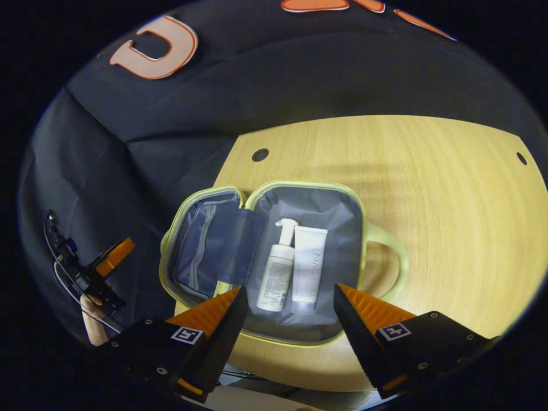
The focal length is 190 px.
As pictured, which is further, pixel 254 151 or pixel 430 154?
pixel 254 151

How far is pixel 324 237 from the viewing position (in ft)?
0.986

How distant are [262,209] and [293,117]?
1.003 ft

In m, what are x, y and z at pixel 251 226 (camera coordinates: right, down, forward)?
(-0.040, 0.042, 0.323)

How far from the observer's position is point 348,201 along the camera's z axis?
10.98 inches

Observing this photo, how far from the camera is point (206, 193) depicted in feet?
1.353

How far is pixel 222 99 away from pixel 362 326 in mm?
516

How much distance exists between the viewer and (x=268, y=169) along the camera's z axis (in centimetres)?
44.6

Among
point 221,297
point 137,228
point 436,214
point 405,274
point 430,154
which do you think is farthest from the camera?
point 137,228

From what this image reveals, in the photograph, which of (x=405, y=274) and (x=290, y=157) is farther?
(x=290, y=157)

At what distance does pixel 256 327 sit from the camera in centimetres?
22.9

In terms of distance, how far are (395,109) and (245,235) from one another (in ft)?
1.654

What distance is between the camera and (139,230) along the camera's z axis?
0.730 metres

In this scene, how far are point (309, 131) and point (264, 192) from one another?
10.41 inches

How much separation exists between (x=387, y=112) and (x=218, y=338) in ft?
1.866

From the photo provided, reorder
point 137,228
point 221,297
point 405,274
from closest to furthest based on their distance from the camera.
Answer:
point 221,297 < point 405,274 < point 137,228

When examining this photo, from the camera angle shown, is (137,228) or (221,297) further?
(137,228)

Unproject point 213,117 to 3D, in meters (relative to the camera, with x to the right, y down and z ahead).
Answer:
(-0.173, -0.280, 0.444)

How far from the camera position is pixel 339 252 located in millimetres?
274

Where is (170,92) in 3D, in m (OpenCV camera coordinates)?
(-0.252, -0.307, 0.306)

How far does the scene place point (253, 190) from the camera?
1.427ft

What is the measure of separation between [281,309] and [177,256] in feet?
0.900

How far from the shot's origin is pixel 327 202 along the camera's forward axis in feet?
1.015
